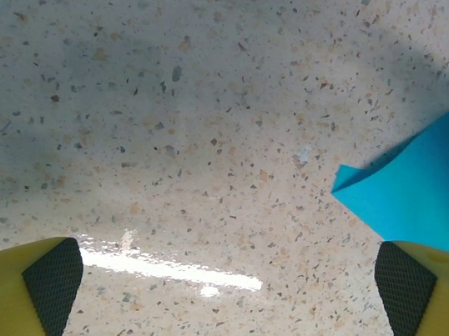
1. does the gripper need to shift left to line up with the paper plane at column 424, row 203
No
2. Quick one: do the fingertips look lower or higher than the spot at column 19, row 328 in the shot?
In the shot, the fingertips appear higher than the spot at column 19, row 328.
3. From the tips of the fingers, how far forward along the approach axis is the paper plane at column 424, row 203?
I'd say 6.8 centimeters.
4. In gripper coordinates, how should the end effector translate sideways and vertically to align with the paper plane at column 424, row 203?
You'd move 10.2 centimeters to the right and 3.5 centimeters down.
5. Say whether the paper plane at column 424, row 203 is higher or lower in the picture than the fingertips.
In the picture, the paper plane at column 424, row 203 appears higher than the fingertips.
